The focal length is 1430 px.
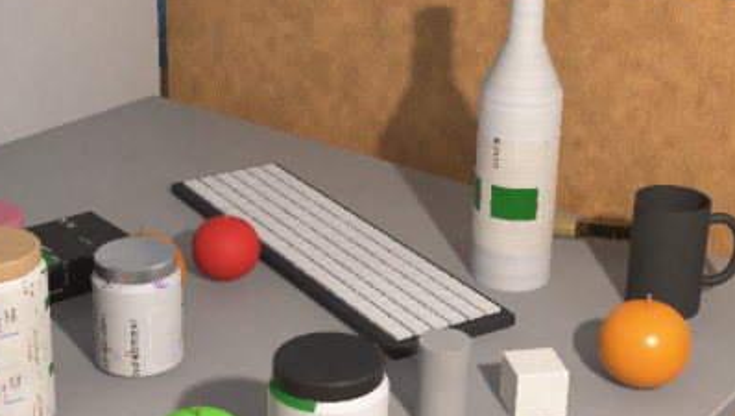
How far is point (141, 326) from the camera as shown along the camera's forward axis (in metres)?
1.154

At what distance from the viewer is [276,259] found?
1368 mm

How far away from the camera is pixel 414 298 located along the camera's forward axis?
1.293 meters

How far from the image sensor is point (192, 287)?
1.339 meters

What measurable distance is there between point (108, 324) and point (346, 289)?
24.1 centimetres

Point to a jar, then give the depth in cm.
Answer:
(137, 307), 114.7 cm

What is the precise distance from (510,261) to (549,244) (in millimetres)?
44

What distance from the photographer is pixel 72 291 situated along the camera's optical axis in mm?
1311

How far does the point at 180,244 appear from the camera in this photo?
142.8 cm

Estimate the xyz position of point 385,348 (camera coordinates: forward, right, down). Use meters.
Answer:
(1.221, 0.015, 0.120)

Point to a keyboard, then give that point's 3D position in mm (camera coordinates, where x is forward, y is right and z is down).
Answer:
(346, 259), at (1363, -20, 49)

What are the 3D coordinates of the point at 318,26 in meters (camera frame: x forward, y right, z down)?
(1.725, -0.059, -0.219)

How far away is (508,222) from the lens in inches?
51.96

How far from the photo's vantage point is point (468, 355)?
1093 mm
